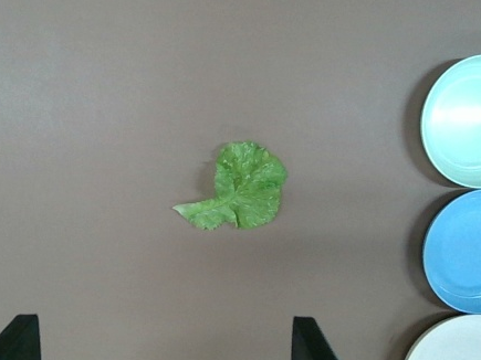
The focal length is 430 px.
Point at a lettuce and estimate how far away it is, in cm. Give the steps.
Pixel: (249, 179)
Edges: (210, 229), (271, 155)
Apparent size = sqrt((271 - 210)^2 + (229 - 155)^2) = 96 px
Real size: about 14.2 cm
Distance = focal length * real size / apparent size = 430 * 14.2 / 96 = 63.6 cm
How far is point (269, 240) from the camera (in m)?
0.654
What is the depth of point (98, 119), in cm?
61.8
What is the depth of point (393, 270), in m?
0.673
